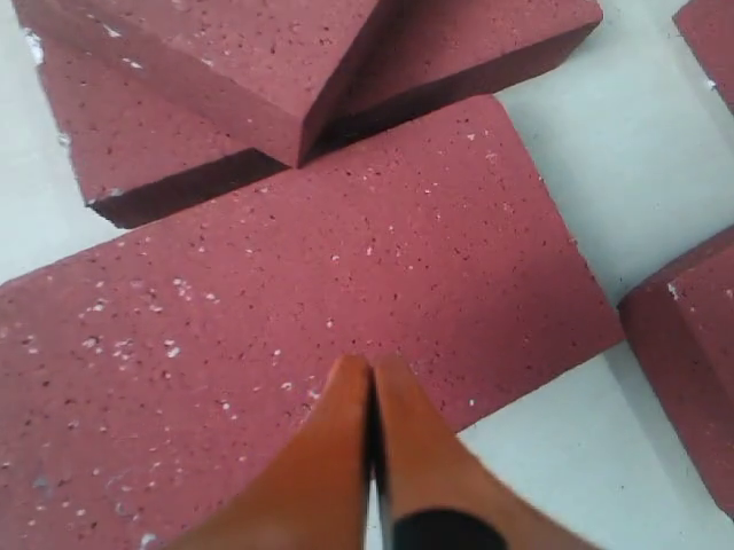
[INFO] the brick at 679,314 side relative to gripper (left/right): right
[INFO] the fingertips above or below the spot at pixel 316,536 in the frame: above
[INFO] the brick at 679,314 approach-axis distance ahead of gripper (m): 0.103
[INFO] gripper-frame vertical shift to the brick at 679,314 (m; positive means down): 0.032
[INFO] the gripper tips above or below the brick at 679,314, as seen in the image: below
